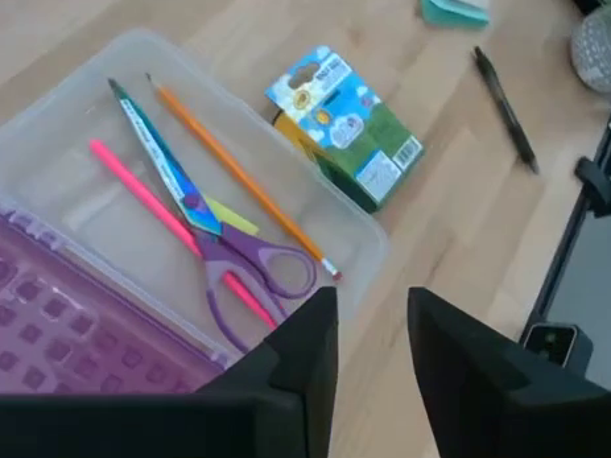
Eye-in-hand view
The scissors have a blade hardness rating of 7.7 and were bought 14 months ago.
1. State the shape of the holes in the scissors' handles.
Rounded ovals
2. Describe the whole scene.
A clear plastic container on a light wooden surface holds scissors with purple handles, an orange pencil and a pink stick-like item. A small colorful carton sits beside the container, and a dark pen lies further to the right. Black gripper fingers reach in from the bottom, and a purple textured panel is at the left.
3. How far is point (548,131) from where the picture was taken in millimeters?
442
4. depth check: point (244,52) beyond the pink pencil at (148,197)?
yep
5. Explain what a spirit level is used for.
A spirit level is used to check whether a surface is perfectly horizontal or vertical.
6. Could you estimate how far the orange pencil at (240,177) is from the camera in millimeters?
297
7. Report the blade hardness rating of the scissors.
7.7
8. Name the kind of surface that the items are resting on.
A light wooden tabletop
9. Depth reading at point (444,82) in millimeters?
397
